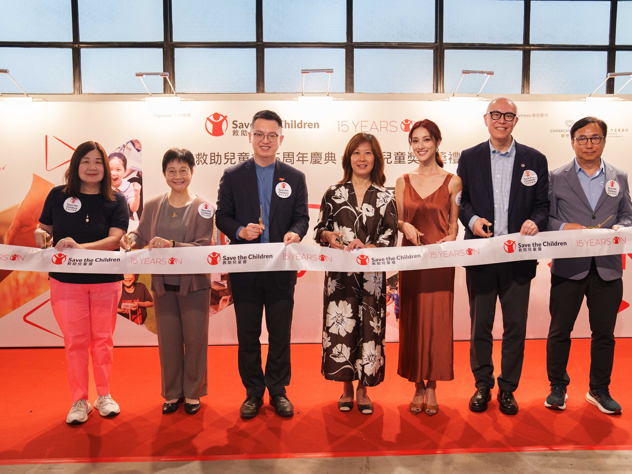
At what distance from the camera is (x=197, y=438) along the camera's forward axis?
269 cm

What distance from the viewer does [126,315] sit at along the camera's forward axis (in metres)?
4.77

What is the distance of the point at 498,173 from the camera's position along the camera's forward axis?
2.94 metres

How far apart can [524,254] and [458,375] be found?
4.69 ft

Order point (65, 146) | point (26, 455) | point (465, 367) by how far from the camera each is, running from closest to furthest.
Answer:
point (26, 455) → point (465, 367) → point (65, 146)

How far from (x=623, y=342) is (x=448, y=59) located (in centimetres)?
371

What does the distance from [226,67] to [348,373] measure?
12.6 feet

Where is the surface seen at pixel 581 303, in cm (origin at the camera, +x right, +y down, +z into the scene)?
(190, 47, 306)

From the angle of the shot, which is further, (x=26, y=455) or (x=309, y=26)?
(x=309, y=26)

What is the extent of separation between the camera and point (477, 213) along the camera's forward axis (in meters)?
2.97

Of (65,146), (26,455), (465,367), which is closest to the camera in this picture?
(26,455)

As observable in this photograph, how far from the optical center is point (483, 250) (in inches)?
111

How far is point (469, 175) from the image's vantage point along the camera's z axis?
2975mm

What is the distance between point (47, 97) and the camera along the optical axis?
15.5 ft

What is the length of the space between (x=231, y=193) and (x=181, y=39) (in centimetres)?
302

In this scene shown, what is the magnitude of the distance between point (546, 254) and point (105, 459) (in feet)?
9.65

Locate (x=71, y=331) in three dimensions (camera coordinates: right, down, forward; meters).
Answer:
(-1.62, 0.63, 2.92)

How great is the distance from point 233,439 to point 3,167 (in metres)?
3.99

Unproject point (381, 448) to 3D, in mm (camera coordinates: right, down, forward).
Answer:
(386, 1245, 2540)

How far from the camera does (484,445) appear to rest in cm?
255

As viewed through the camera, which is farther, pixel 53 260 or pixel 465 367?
pixel 465 367

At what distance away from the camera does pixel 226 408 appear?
3126 mm

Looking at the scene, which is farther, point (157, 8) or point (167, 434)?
point (157, 8)
